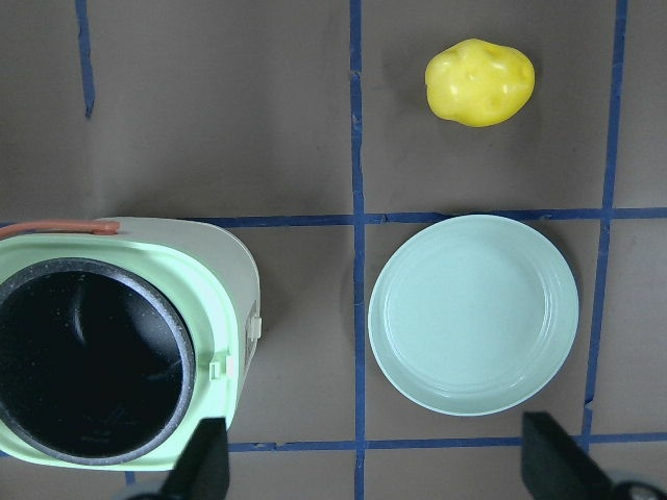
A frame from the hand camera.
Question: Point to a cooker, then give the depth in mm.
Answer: (114, 343), 423 millimetres

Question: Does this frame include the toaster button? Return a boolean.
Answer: false

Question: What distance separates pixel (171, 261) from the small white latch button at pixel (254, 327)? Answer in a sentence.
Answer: The vector from pixel (171, 261) to the small white latch button at pixel (254, 327) has a length of 117 millimetres.

